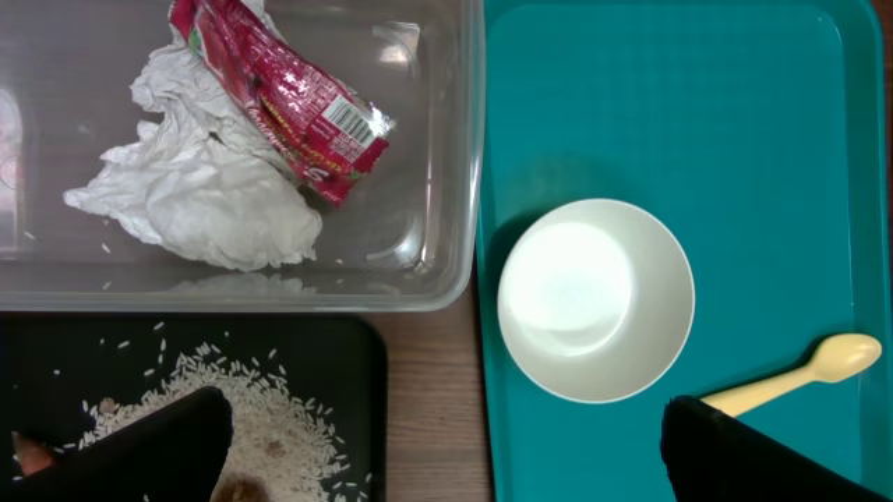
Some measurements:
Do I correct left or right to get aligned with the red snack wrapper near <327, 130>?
left

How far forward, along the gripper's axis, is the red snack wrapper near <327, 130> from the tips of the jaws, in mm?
195 millimeters

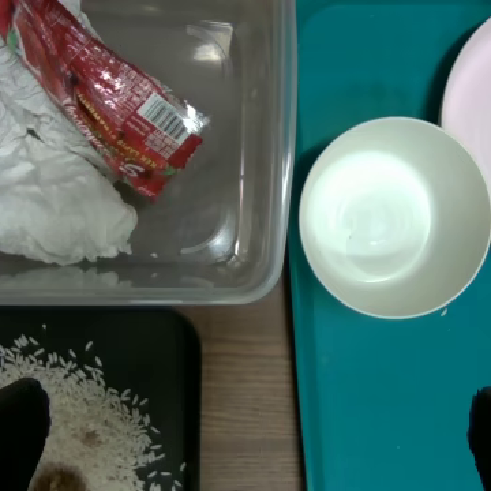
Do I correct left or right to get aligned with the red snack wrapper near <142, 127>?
left

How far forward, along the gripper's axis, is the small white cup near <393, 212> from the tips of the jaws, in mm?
215 millimeters

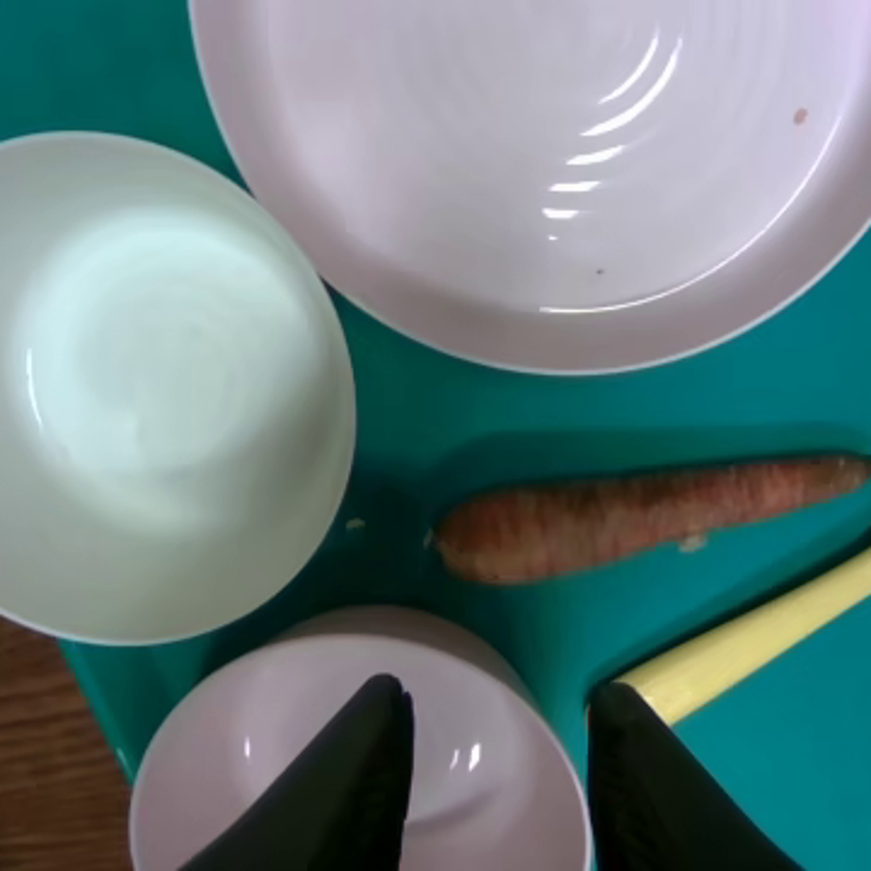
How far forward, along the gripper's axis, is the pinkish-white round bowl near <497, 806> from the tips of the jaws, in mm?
97 millimeters

